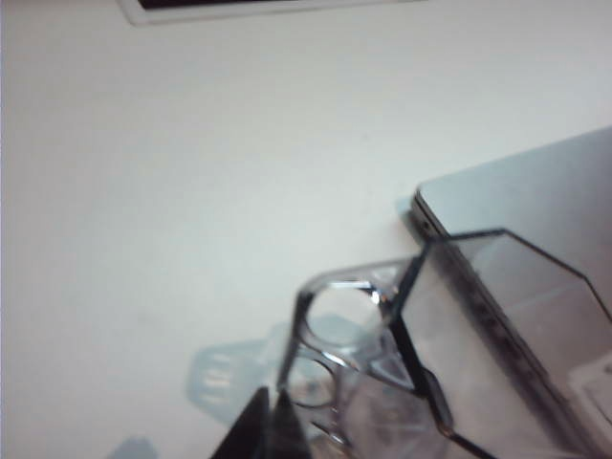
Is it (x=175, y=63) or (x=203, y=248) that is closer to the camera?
(x=203, y=248)

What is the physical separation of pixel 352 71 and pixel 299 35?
0.053m

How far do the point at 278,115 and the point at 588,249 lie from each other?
22.0cm

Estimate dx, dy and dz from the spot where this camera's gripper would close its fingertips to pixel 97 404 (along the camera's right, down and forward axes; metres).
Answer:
(-0.082, 0.036, 0.089)

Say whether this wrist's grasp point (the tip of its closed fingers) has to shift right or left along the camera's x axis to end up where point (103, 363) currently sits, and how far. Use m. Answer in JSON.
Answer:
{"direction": "left", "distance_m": 0.084}

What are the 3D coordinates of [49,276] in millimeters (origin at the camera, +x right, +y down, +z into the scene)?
(-125, 22, 207)

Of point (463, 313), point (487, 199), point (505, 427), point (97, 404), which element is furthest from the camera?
point (487, 199)

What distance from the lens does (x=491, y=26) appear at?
44.9 centimetres

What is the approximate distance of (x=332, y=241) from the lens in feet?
0.844

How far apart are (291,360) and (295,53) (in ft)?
0.792

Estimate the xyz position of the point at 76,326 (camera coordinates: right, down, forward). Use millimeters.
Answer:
(-108, 44, 198)

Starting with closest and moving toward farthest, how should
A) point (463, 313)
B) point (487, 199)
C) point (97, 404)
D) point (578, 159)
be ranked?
point (97, 404) < point (463, 313) < point (487, 199) < point (578, 159)

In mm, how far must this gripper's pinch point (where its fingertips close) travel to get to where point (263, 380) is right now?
117

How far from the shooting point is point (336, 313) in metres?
0.233

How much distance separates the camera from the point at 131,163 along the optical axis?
0.822 ft

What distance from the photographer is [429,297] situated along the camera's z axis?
0.830 feet

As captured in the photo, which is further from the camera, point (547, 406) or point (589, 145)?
point (589, 145)

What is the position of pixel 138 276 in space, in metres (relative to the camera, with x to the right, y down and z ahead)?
(-0.088, 0.023, 0.217)

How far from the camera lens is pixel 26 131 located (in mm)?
244

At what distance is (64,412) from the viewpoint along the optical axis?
7.09 inches

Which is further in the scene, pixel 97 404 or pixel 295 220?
pixel 295 220

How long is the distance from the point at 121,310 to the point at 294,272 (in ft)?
0.288

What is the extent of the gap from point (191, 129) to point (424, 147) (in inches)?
6.53

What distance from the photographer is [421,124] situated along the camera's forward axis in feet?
1.099

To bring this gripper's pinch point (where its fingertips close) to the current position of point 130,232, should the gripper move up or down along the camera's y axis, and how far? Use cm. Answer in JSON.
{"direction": "up", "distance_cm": 3.7}

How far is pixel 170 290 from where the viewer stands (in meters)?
0.218

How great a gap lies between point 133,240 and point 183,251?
25mm
